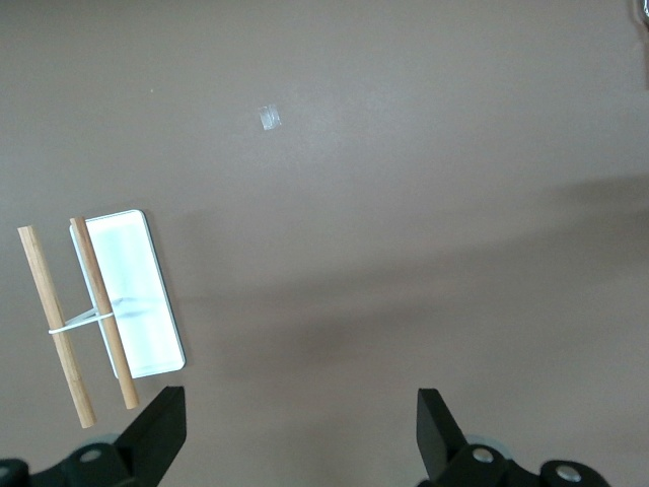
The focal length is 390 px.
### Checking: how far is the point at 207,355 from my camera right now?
That's 57.9cm.

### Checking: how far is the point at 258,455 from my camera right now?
That's 60.2cm.

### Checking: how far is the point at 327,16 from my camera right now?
That's 50.7cm.

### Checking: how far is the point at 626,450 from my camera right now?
That's 59.0cm.

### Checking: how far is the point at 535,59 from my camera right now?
That's 51.1cm.

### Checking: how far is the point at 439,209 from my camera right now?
That's 54.2cm.

